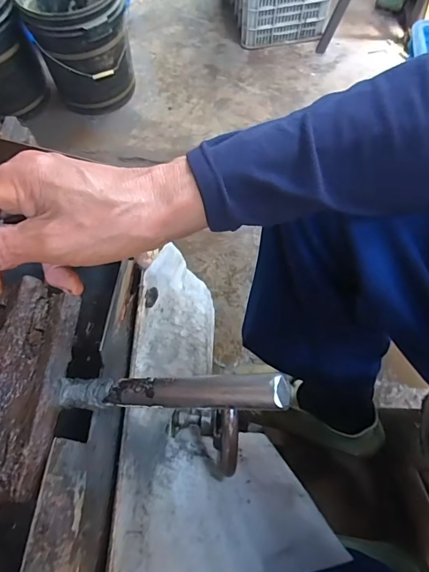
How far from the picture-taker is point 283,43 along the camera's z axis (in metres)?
1.706

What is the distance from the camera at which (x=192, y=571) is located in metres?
0.414

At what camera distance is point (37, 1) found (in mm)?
1346

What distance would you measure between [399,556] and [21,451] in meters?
0.512

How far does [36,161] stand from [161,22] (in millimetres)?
2037

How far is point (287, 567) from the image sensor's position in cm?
45.7

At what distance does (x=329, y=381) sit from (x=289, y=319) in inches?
4.63

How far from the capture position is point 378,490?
2.098 feet

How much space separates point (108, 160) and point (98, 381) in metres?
1.350

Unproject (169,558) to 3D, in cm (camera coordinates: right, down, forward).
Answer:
(-4.5, 26.0, 40.9)

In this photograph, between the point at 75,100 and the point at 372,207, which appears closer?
the point at 372,207

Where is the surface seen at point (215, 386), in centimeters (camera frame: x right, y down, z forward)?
(0.0, 5.8, 24.6)

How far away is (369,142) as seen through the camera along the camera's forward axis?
229 millimetres

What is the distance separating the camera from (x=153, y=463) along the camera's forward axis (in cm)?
43.9

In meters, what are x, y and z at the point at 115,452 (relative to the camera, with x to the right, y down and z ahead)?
(-0.090, 0.148, 0.370)

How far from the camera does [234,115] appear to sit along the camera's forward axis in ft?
5.174

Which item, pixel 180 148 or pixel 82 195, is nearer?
pixel 82 195

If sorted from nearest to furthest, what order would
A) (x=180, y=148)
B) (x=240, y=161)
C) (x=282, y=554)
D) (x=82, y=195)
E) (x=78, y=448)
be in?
(x=82, y=195)
(x=240, y=161)
(x=78, y=448)
(x=282, y=554)
(x=180, y=148)

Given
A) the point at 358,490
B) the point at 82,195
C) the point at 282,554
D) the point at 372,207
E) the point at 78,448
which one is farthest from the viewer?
the point at 358,490

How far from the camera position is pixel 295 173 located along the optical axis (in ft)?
0.752

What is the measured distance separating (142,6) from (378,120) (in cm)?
211.0

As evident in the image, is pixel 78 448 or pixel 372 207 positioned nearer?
pixel 372 207

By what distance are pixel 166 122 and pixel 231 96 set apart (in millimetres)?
302
